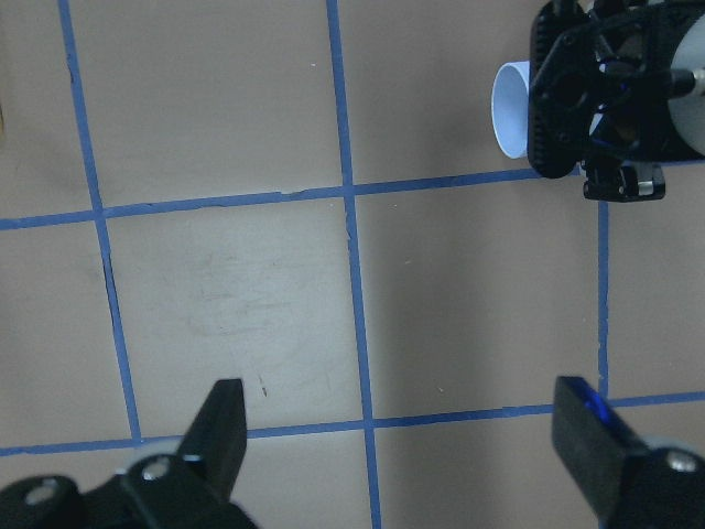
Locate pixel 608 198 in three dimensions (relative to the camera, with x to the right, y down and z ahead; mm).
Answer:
(166, -43, 345)

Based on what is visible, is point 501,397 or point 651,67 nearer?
point 651,67

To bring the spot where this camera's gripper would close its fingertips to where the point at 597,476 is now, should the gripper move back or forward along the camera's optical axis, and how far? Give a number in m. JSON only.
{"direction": "back", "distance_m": 0.043}

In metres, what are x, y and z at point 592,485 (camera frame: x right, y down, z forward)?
(0.054, 0.052, 0.119)

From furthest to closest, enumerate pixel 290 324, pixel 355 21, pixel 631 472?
1. pixel 290 324
2. pixel 355 21
3. pixel 631 472

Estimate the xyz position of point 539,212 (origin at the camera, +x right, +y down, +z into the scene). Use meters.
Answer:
(0.168, -0.048, 0.487)

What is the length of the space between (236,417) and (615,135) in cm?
22.5

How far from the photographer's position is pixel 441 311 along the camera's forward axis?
0.505m

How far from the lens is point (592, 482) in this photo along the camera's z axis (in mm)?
119

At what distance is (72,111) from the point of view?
1.549 ft

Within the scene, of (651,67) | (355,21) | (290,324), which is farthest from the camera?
(290,324)

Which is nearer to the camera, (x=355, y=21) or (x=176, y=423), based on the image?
(x=355, y=21)

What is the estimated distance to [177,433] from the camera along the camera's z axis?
1.739ft

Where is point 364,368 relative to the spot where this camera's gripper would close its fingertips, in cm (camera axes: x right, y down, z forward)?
(-0.9, 6.8, 35.7)

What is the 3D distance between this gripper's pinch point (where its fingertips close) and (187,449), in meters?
0.069

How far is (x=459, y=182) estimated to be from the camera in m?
0.482

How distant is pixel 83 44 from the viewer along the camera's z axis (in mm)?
461

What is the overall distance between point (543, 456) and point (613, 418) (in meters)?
0.466

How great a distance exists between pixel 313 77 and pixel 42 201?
282 mm

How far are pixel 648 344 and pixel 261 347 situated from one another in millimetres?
384

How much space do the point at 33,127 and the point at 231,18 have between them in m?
0.210

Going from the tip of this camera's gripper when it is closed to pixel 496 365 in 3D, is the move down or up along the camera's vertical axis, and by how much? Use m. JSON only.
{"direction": "down", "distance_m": 0.064}

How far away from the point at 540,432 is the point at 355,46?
41.9cm

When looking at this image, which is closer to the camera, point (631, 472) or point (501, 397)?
point (631, 472)

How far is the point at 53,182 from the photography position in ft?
1.587

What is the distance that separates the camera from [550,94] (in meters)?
0.247

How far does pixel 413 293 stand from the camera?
0.502m
